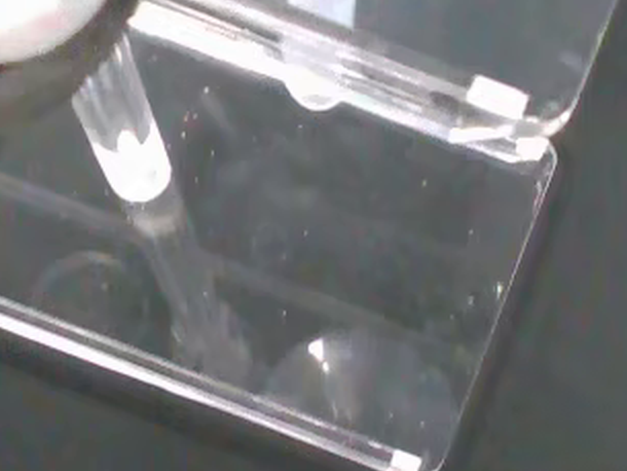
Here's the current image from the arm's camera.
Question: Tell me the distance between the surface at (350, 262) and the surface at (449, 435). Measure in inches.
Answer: 2.0 in

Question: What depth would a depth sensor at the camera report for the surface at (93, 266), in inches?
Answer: 12.7 in

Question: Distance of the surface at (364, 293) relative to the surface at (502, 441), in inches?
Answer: 2.0 in

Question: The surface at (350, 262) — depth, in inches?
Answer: 12.5 in

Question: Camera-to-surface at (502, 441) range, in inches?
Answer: 11.9 in

